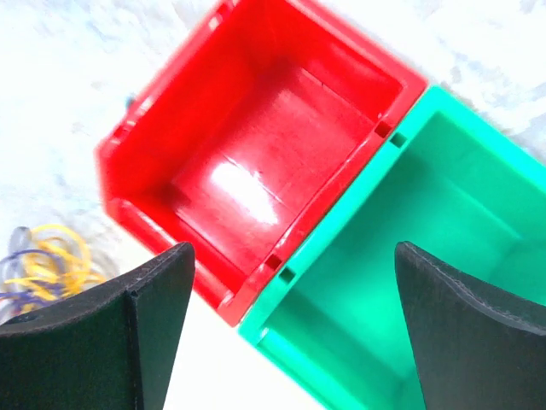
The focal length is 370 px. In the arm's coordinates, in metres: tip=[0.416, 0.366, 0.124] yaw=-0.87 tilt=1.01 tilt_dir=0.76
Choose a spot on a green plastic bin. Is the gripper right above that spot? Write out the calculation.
Green plastic bin: at (452, 192)
Spot straight below the gripper: (301, 249)
Gap right in the picture ≈ 0.102 m
Gap up in the picture ≈ 0.040 m
Picture right, in the arm's axes = (cos(yaw), sin(yaw)) = (cos(-0.87), sin(-0.87)) = (0.645, -0.764)
Picture up, in the arm's axes = (-sin(yaw), cos(yaw)) = (0.764, 0.645)
Move = gap right × picture right + gap up × picture up = 0.102 × (0.645, -0.764) + 0.040 × (0.764, 0.645) = (0.096, -0.052) m
Target = tip + move = (0.416, 0.366) + (0.096, -0.052) = (0.512, 0.314) m
Length of the move = √(0.096² + (-0.052)²) = 0.109 m
Lined up (within 0.02 m)? 0.109 ≥ 0.02, so no
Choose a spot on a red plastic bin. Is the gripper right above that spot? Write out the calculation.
Red plastic bin: at (257, 125)
Spot straight below the gripper: (301, 249)
Gap right in the picture ≈ -0.038 m
Gap up in the picture ≈ 0.091 m
Picture right, in the arm's axes = (cos(yaw), sin(yaw)) = (cos(-0.87), sin(-0.87)) = (0.645, -0.764)
Picture up, in the arm's axes = (-sin(yaw), cos(yaw)) = (0.764, 0.645)
Move = gap right × picture right + gap up × picture up = -0.038 × (0.645, -0.764) + 0.091 × (0.764, 0.645) = (0.045, 0.088) m
Target = tip + move = (0.416, 0.366) + (0.045, 0.088) = (0.461, 0.454) m
Length of the move = √(0.045² + 0.088²) = 0.099 m
Lined up (within 0.02 m)? 0.099 ≥ 0.02, so no
